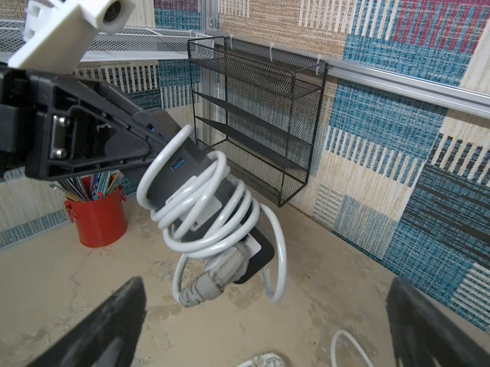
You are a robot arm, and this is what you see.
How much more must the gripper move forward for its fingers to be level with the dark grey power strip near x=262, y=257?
0.088 metres
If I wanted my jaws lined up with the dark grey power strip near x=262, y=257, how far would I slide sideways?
0.005 metres to the left
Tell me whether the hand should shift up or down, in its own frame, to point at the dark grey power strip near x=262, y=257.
down
